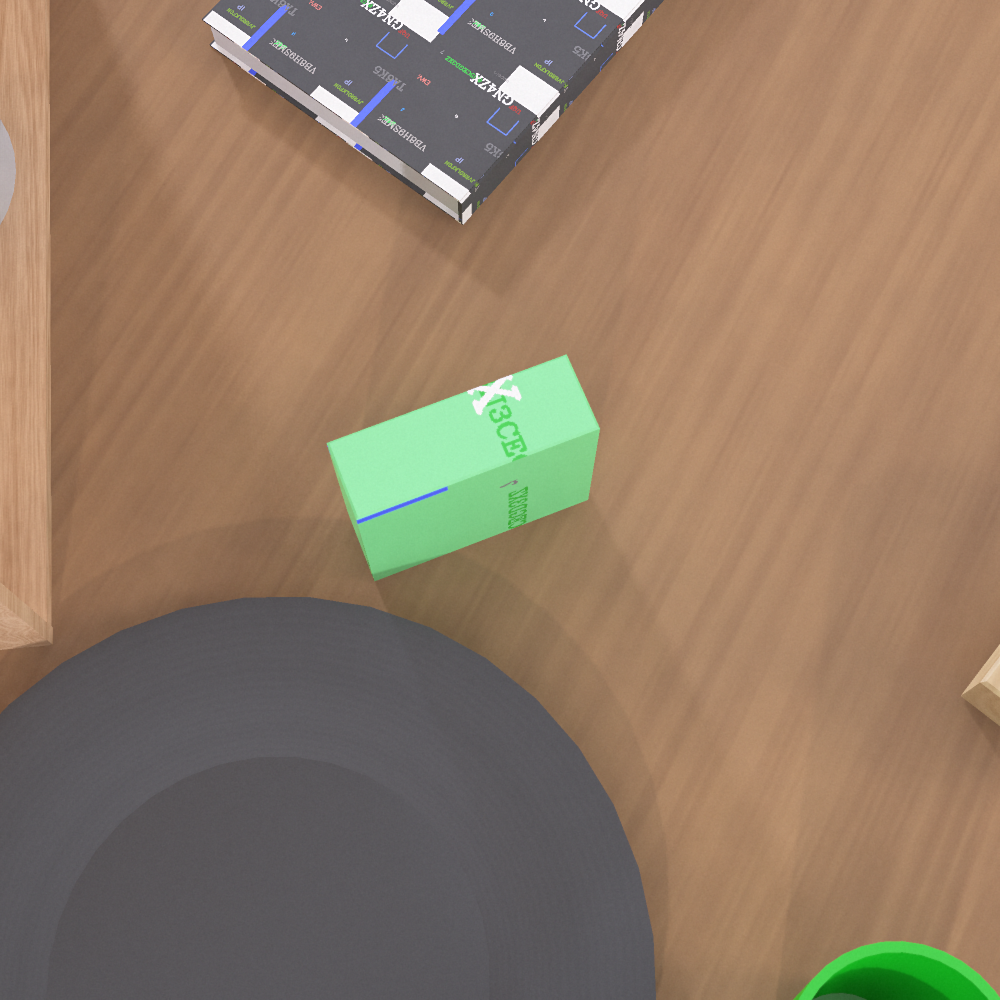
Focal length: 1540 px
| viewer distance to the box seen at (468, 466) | 19.4 inches. |
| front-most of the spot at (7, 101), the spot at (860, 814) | The spot at (860, 814). |
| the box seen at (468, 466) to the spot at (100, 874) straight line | 7.4 inches. |
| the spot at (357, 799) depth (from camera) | 20.9 inches. |
